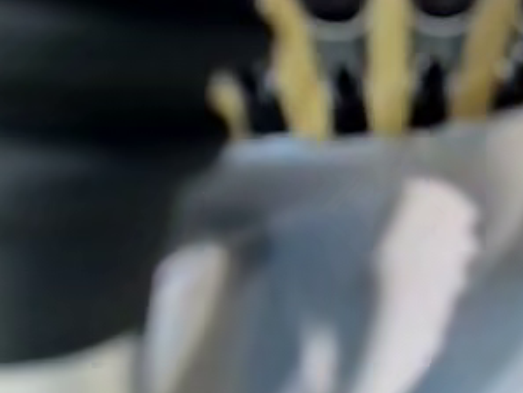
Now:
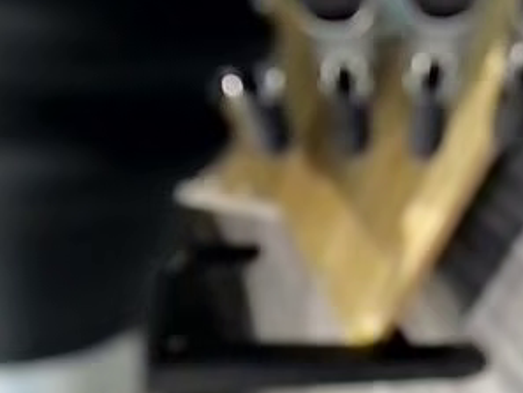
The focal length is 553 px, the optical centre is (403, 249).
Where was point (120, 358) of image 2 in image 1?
on the gripper
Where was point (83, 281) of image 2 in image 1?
on the gripper
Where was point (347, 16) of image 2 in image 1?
on the gripper
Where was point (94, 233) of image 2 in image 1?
on the gripper
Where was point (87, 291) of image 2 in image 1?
on the gripper
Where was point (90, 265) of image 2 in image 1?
on the gripper
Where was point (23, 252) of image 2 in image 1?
on the gripper
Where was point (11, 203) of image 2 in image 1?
on the gripper
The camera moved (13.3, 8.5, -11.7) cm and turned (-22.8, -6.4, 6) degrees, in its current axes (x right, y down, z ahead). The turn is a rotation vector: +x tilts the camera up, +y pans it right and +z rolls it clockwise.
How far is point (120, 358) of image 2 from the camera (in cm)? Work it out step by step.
Same point in image 1: it moves with the camera, so can't triangulate
Estimated depth ≈ 9.4 cm
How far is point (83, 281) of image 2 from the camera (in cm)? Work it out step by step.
Same point in image 1: it moves with the camera, so can't triangulate
Estimated depth ≈ 7.8 cm
